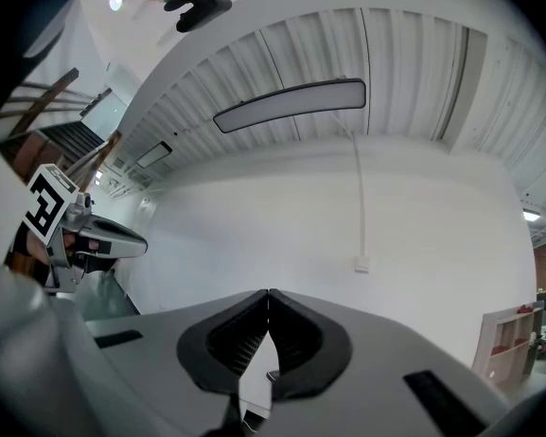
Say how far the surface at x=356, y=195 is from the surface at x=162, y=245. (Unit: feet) 7.2 feet.
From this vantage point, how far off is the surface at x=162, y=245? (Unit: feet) 5.1 feet.
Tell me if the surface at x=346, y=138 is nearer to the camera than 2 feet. No.
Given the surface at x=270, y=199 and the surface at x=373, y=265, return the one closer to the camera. The surface at x=373, y=265.
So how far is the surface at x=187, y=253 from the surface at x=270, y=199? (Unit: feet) 3.3 feet.
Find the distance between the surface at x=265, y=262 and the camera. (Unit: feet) 3.2 feet.
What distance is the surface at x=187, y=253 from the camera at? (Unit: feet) 4.3 feet.
